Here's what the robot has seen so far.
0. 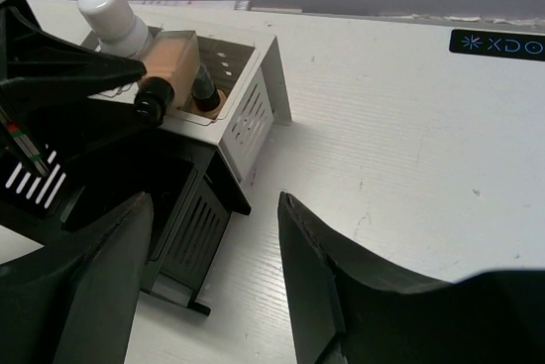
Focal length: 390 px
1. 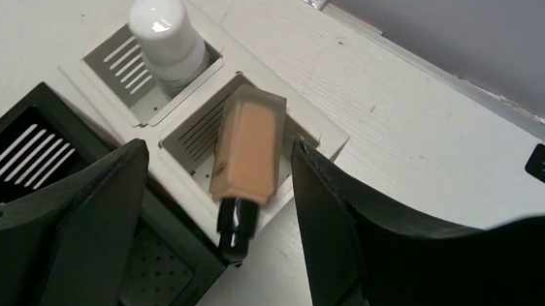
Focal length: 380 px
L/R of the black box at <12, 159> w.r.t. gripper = left
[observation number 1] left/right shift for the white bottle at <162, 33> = left: 1.4 inches
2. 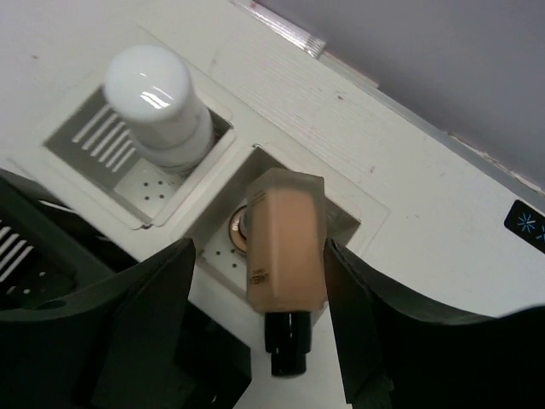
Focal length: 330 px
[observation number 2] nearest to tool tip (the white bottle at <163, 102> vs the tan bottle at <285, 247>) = the tan bottle
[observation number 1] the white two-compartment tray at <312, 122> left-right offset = right: 2.2 inches
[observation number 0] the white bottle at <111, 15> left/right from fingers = left: 3.4 inches
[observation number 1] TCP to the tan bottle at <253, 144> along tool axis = 1.6 inches
